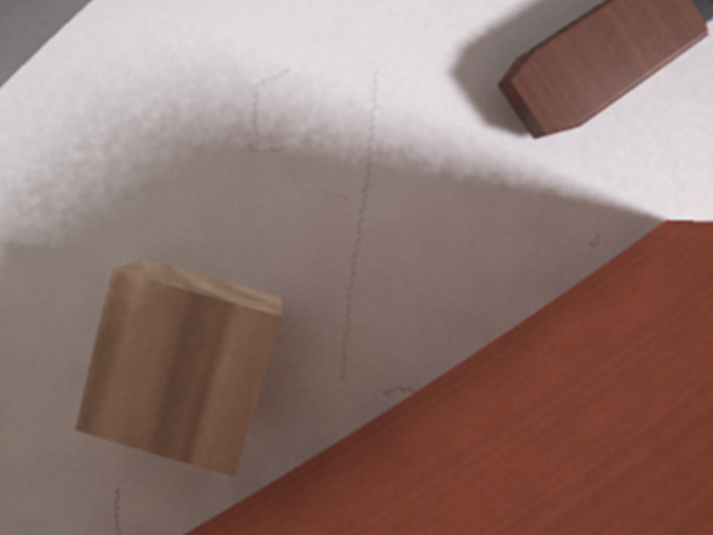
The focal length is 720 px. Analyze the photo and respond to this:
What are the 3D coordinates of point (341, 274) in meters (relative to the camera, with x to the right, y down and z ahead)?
(-0.003, 0.001, 0.122)

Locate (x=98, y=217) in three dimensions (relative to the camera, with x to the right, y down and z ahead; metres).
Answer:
(-0.044, -0.009, 0.117)

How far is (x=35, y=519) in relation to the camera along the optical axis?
11.9cm

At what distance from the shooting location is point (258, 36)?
117 millimetres

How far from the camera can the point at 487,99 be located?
0.12m

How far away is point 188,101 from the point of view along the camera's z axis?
117 mm

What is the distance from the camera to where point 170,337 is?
0.10 metres

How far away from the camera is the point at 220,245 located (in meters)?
0.12

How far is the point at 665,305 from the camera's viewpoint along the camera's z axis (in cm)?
9.5

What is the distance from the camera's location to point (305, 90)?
0.12m
